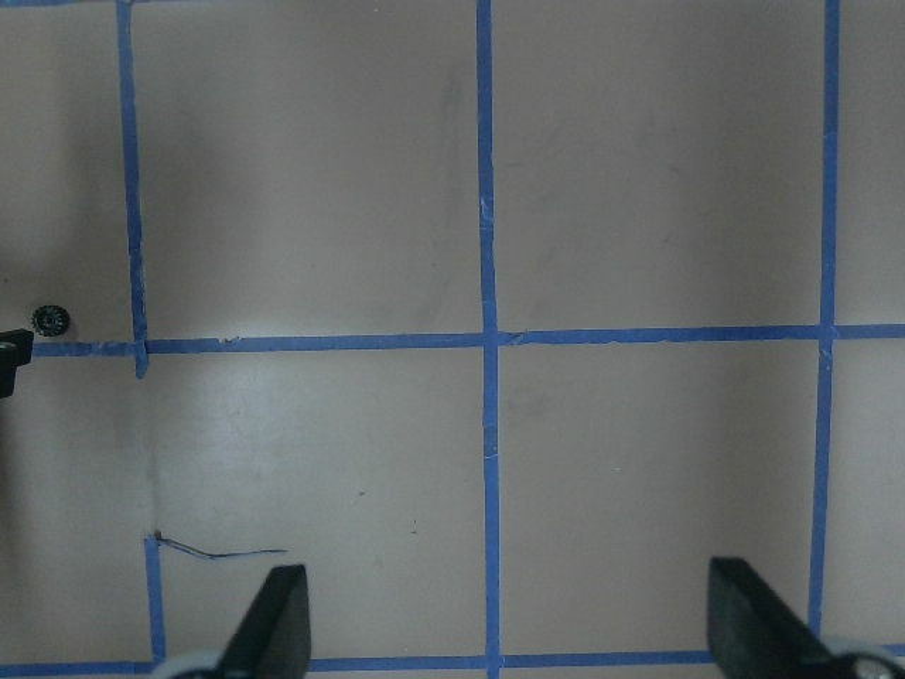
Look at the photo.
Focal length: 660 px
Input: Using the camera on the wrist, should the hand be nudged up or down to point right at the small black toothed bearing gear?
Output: Up
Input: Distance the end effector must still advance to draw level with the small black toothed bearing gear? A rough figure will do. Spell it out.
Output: Thirty centimetres
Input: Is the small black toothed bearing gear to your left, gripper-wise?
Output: Yes
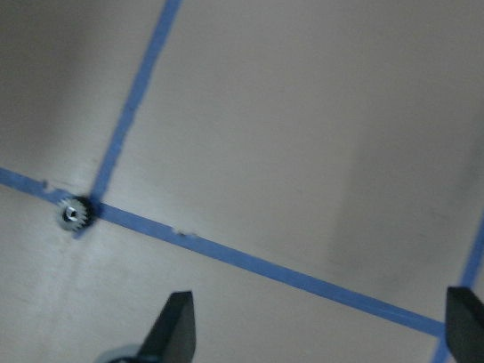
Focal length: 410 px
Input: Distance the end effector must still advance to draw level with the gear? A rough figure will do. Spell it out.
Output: Eleven centimetres
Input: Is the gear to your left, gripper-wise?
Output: Yes
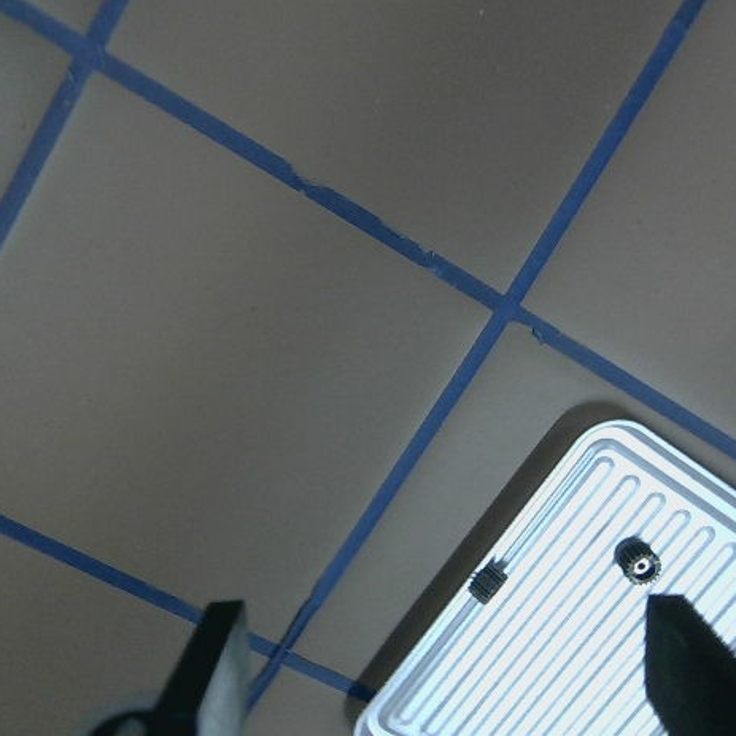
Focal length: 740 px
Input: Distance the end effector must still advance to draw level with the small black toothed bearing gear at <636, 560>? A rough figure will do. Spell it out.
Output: Twenty-six centimetres
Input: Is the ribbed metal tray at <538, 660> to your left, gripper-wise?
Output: No
